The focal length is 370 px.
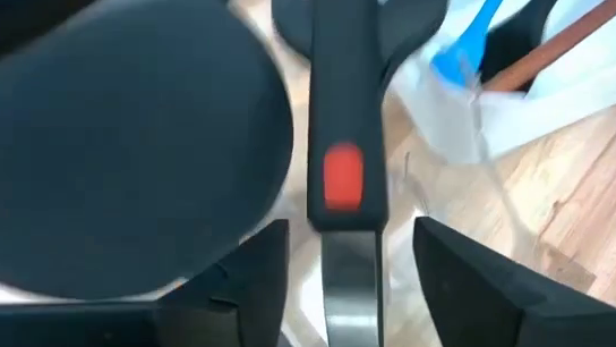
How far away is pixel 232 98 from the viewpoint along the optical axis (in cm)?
13.4

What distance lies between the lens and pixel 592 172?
8.40 inches

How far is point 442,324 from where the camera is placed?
0.285 ft

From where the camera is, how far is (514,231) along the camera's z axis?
20.8 cm

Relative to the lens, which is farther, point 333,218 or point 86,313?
point 333,218

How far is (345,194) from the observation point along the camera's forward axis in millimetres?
116

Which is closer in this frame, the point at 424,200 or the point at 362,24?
the point at 362,24

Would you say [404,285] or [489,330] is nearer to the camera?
[489,330]

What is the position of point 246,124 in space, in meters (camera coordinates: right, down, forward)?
(-0.023, -0.019, 0.140)

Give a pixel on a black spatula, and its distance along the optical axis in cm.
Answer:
(117, 134), 12.3 cm

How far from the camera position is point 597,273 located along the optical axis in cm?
19.0

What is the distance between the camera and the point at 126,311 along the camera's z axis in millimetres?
36

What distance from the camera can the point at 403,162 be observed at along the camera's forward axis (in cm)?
24.1

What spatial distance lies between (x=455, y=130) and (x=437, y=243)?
0.136 m

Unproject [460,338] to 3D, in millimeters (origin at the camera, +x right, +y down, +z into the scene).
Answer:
(33, 36, 78)

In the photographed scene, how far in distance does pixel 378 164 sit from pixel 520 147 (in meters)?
0.159

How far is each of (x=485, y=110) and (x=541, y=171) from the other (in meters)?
0.062

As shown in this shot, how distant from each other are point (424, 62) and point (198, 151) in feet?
0.552
